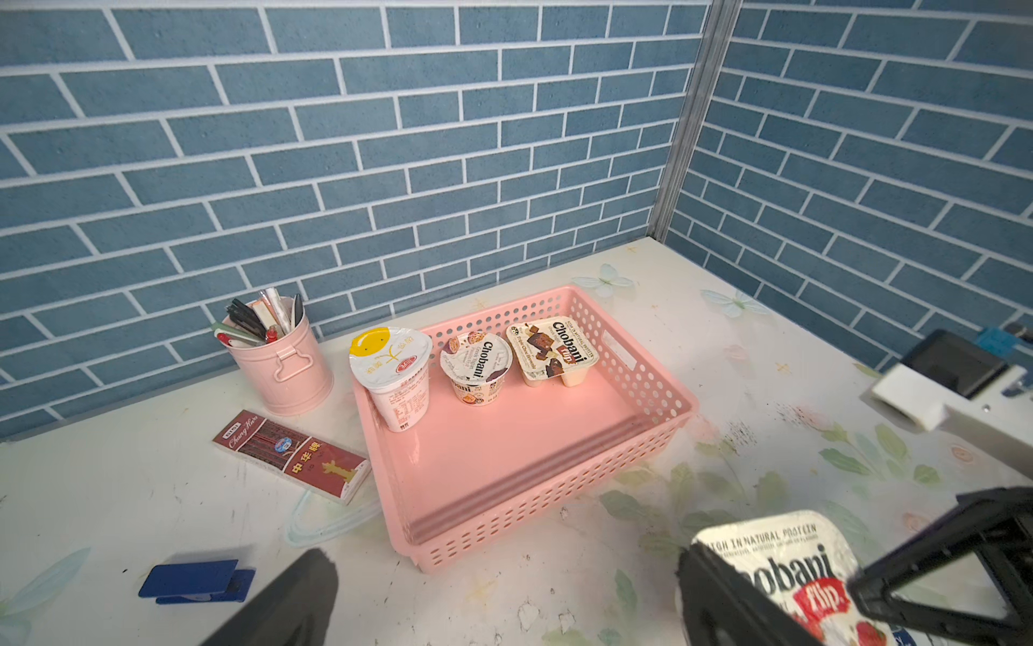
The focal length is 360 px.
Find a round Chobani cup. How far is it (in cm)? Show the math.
Position in the image: (475, 353)
Opposite edges: (459, 398), (486, 332)
Span in pixels = √((486 − 459)² + (398 − 332)²) = 71 px
True span ≈ 9.1 cm
Distance = focal length × true span / span in pixels = 360 × 9.1 / 71 = 46.1 cm
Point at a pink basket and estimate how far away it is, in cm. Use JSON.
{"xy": [468, 474], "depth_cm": 42.0}
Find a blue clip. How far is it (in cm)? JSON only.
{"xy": [210, 582], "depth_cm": 32.2}
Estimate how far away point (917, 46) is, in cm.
46.0
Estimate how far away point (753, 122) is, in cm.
63.1
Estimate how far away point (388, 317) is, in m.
0.653
